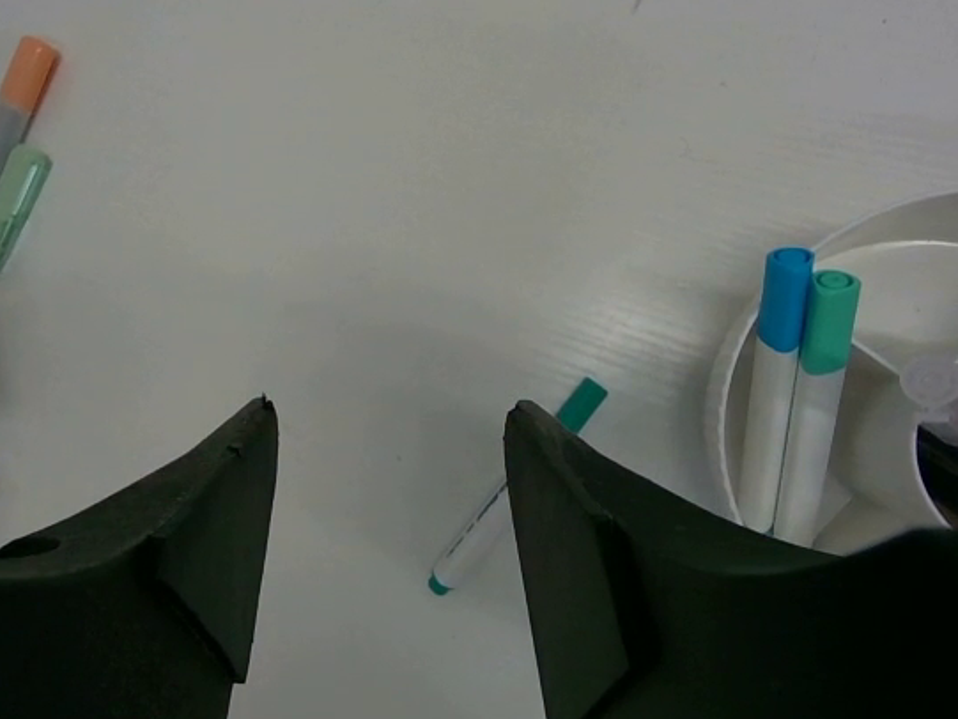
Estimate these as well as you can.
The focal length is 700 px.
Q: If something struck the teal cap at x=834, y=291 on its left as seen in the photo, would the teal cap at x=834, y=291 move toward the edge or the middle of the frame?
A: the edge
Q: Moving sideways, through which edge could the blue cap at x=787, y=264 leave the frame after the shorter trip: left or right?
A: right
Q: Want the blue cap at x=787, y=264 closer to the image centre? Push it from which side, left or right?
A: right
